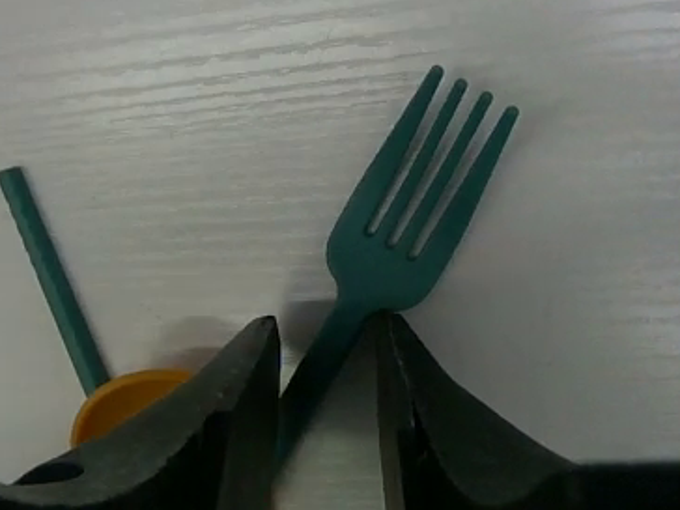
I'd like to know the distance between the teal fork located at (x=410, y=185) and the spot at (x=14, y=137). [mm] About 88 millimetres.
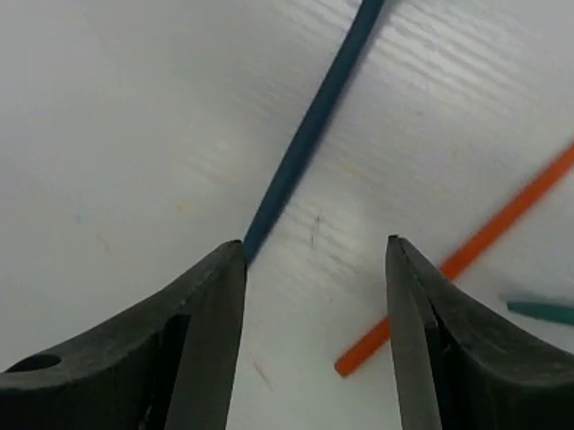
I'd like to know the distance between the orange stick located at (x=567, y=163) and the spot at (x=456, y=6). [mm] About 64 millimetres.
